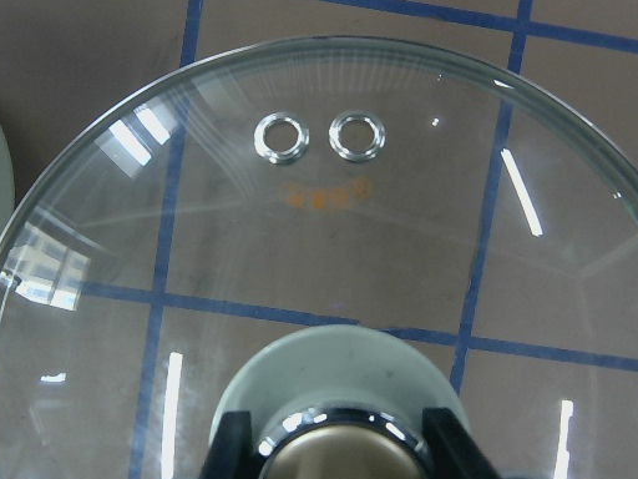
- Given the spot at column 304, row 391 and the spot at column 435, row 245, return the one closer to the camera.
- the spot at column 304, row 391
- Tell me which of the spot at column 405, row 407 and the spot at column 39, row 429 sits nearer to the lens.
- the spot at column 405, row 407
- Quick one: how much further out is the spot at column 262, row 38 than the spot at column 25, row 201 in meters?
- 0.221 metres
- What is the distance between the spot at column 211, row 65 and the spot at column 435, row 245, measured point to point in meters?
- 0.240 metres
